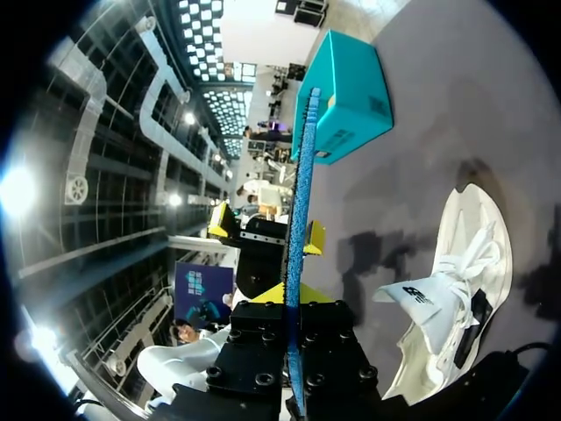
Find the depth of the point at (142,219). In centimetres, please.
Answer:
Around 461 cm
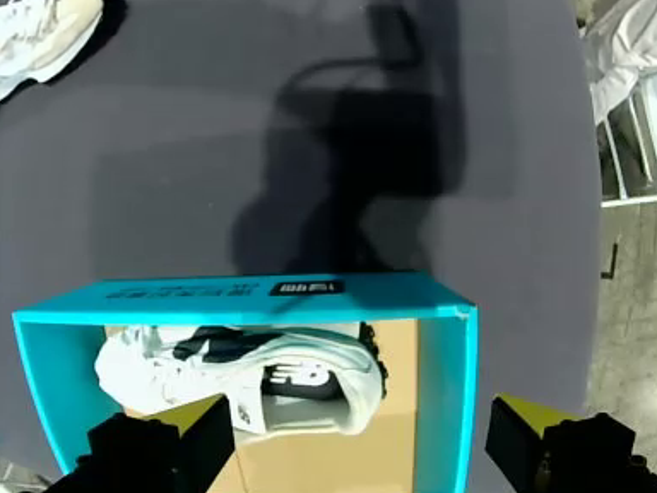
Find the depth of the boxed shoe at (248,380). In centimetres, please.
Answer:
Around 25 cm
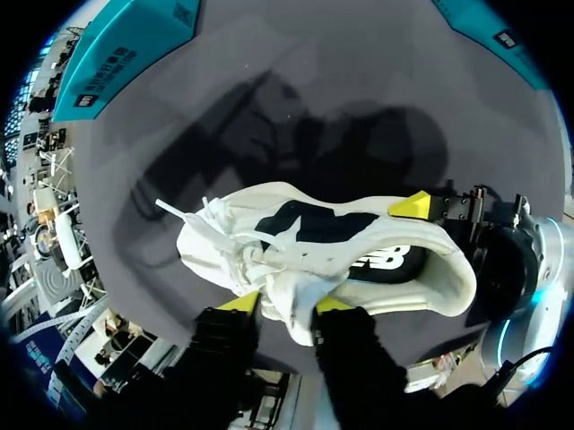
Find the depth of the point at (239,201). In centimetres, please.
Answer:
Around 18 cm
